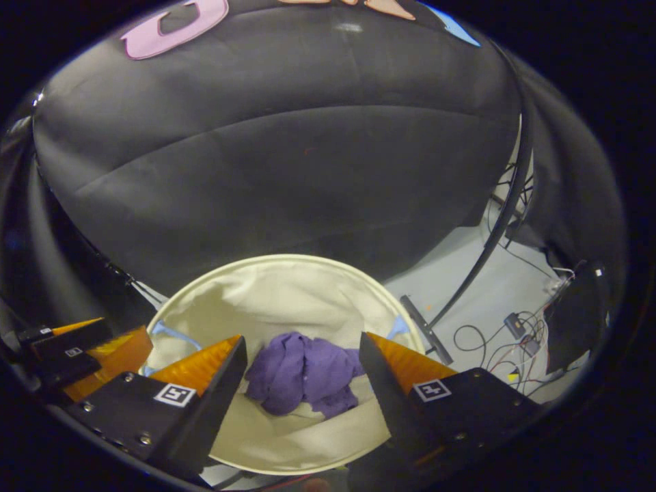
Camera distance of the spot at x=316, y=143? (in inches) 15.6 inches
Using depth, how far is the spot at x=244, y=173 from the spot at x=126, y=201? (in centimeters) 31.8 centimeters
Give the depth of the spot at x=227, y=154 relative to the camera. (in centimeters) 36.9 centimeters
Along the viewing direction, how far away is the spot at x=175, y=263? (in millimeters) 545 millimeters
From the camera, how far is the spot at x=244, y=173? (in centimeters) 41.1 centimeters
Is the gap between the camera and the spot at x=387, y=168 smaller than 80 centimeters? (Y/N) Y
